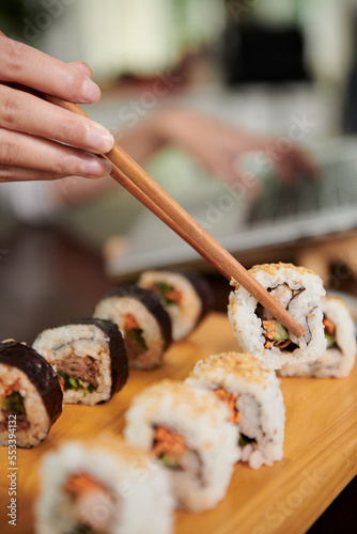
the wooden chopstick @ 184,225 distance from viewpoint ... 0.337 meters
length estimate for the rice-coated roll @ 186,440 ... 0.050 meters
width of the wooden chopstick @ 184,225 ... 0.008 meters
true distance the cucumber filling @ 75,383 to the rice-coated roll @ 186,440 ... 0.102 meters
distant one of the rice-coated roll @ 186,440, the cucumber filling @ 75,383 ... the cucumber filling
